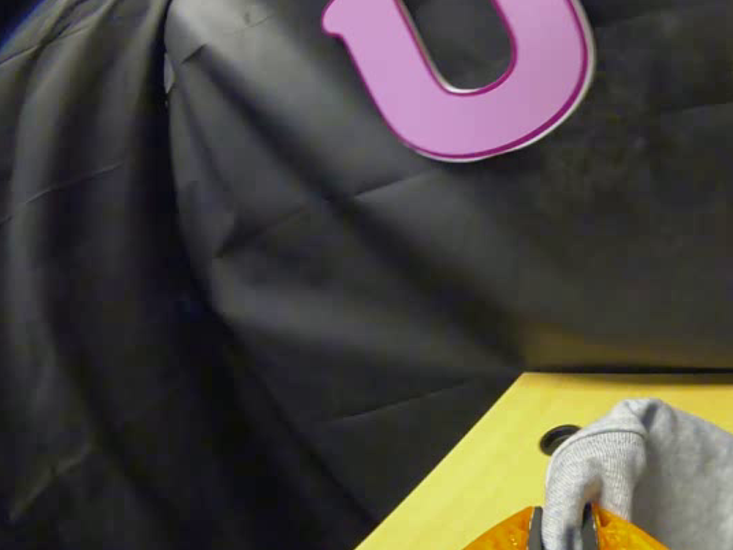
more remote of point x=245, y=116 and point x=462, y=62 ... Point x=245, y=116.
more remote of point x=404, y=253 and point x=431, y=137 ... Point x=404, y=253.
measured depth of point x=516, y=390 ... 53.0 cm.
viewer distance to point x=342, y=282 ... 58.3 cm.
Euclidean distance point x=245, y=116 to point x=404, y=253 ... 28.8 cm.
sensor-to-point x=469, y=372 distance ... 55.5 cm.
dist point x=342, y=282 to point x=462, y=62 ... 33.4 cm.
